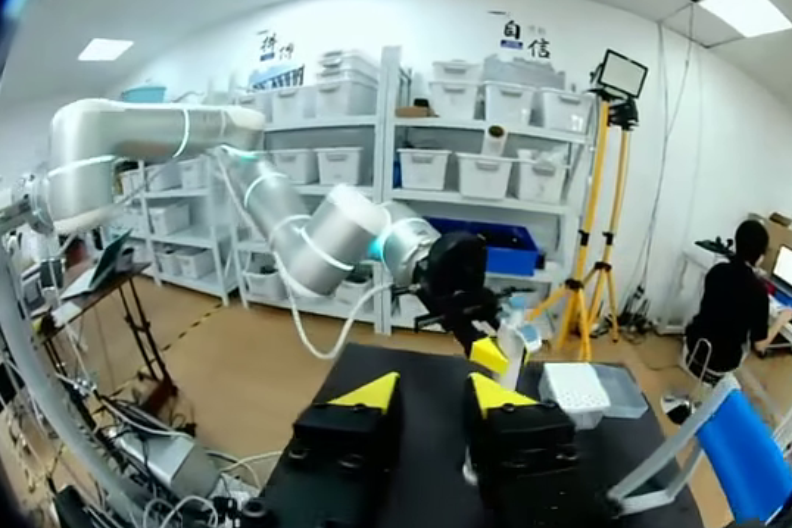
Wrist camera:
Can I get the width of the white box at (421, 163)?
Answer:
0.25 m
